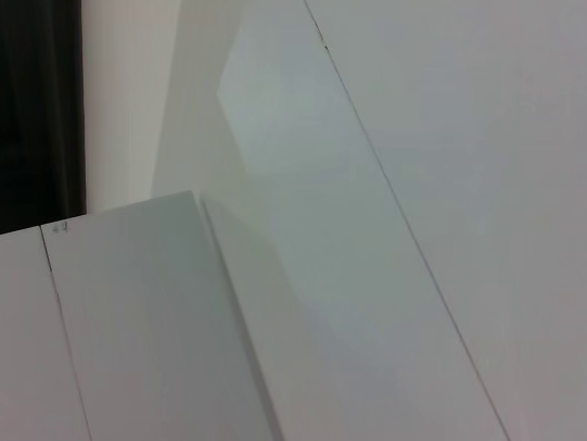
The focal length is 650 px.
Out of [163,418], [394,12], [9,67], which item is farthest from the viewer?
[9,67]

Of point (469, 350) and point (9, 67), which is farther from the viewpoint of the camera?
point (9, 67)

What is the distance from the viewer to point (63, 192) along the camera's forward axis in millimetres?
3002

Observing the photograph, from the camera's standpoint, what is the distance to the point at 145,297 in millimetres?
1404

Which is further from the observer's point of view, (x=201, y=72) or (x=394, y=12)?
(x=201, y=72)

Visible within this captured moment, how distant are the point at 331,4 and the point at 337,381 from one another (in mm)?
528

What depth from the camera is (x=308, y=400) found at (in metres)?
1.103

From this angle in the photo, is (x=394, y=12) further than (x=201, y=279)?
No

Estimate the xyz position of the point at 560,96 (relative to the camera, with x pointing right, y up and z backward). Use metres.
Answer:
(0.194, 0.090, -0.484)

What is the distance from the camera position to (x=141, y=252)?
1440 millimetres

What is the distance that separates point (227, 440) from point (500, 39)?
102.4 cm

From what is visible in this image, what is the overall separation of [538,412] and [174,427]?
89.4 centimetres

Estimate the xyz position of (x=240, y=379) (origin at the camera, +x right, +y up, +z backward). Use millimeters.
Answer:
(-110, -328, -1359)

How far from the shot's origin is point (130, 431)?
130.4 centimetres

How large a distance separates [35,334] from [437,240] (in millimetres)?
991

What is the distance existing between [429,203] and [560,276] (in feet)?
0.540

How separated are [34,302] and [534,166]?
114.4 cm

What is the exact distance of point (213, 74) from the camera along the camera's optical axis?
1.157 m

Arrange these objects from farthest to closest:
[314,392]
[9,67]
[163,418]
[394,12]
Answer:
[9,67], [163,418], [314,392], [394,12]

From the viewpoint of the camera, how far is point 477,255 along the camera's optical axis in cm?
60.8

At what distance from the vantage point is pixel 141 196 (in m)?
1.988

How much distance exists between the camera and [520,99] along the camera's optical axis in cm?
51.9

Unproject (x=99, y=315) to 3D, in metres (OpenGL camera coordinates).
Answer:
(-0.407, -0.199, -1.380)
